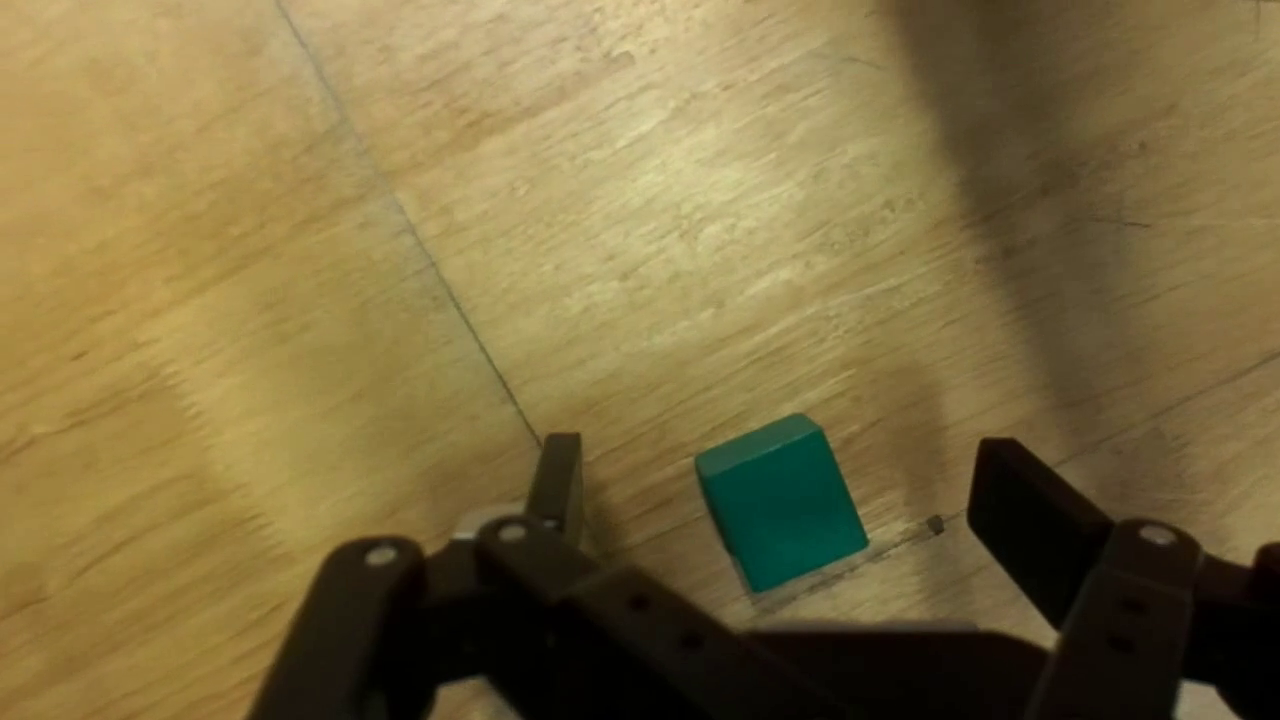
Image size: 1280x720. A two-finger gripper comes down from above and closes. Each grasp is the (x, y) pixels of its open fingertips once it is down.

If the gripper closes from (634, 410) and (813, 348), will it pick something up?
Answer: No

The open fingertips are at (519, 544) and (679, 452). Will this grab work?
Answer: No

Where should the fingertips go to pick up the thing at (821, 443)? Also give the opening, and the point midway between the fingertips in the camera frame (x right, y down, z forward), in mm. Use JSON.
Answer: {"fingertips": [[679, 529], [865, 451]], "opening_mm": 55, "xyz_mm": [35, 34, 199]}

